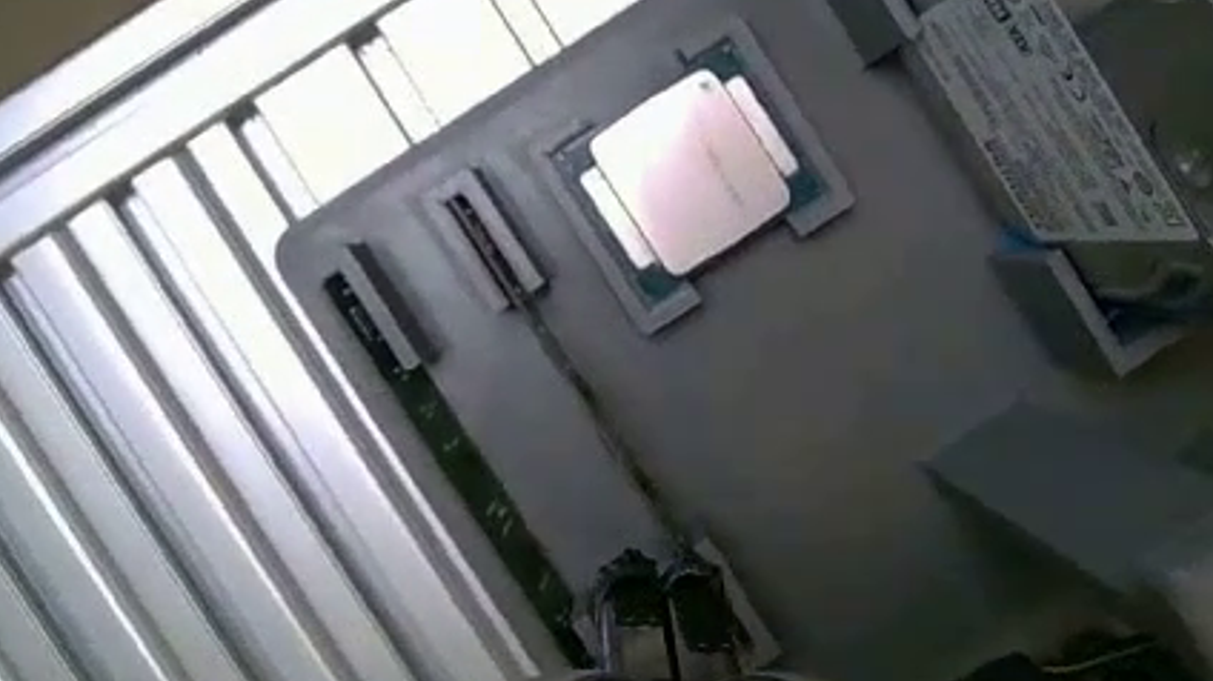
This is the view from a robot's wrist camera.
Quick one: is the square silver processor under 30 millimeters wide? Reply YES or NO.

NO.

What's the distance from my viewpoint to the tray?

Approximately 299 millimeters.

Estimate, in the real 3D scene, the distance from the ram located at (467,453) to the square silver processor located at (688,161).

Approximately 94 millimeters.

In three-dimensional space, how far apart are the hard drive located at (1177,118) and the tray located at (859,361)?

Approximately 125 millimeters.

